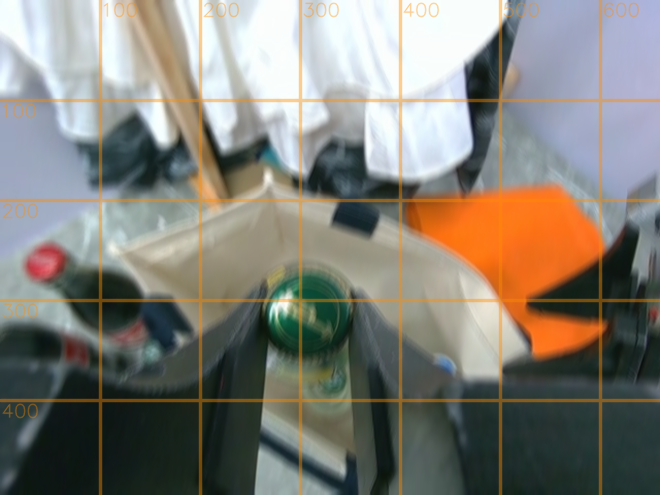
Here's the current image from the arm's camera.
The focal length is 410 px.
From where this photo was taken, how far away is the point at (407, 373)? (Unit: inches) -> Approximately 2.9 inches.
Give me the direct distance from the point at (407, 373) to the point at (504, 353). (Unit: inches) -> Approximately 12.0 inches.
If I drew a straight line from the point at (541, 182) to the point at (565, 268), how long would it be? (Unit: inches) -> Approximately 6.8 inches.
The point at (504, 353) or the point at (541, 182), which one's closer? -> The point at (504, 353).
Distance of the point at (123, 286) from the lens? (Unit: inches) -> Approximately 14.4 inches.
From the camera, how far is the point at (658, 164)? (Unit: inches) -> Approximately 23.6 inches.
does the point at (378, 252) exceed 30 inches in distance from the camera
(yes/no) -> No.
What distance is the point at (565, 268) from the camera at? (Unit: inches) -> Approximately 22.5 inches.
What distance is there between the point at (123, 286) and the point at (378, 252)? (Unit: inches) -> Approximately 9.5 inches.
